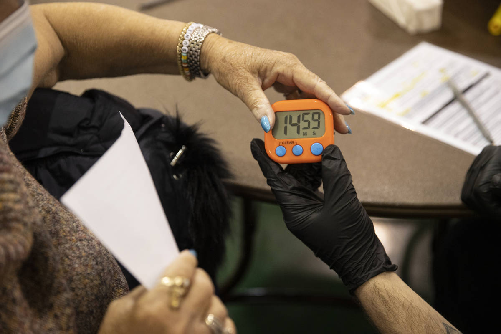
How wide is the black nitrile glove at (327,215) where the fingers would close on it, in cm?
The black nitrile glove at (327,215): about 8.4 centimeters.

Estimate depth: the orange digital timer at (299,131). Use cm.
Around 64.1 centimeters.

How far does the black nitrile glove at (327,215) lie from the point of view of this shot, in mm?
It's 618 millimeters away.

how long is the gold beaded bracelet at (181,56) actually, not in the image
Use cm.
Maybe 7.2 centimeters.

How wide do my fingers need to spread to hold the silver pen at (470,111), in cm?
I'd put it at 0.9 centimeters.

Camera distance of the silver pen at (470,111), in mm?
782 millimeters.

